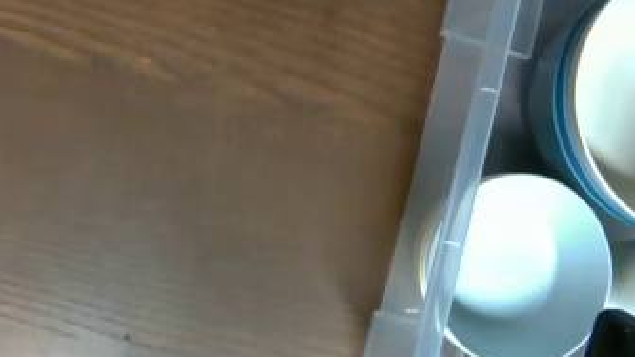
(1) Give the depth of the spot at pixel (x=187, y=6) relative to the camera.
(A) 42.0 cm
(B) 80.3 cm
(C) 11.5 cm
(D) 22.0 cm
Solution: A
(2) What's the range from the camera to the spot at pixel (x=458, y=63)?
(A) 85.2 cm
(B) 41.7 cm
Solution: B
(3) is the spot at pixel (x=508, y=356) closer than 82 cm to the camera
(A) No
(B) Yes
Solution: B
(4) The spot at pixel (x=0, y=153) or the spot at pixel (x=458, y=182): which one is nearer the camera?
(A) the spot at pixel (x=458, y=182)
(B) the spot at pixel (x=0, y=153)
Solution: A
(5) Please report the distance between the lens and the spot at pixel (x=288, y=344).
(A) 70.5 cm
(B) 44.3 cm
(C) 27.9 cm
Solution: B
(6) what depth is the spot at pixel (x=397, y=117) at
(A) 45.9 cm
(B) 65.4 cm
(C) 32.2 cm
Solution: A
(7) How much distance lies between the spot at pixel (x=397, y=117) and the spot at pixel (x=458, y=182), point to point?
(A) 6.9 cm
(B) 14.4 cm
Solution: B
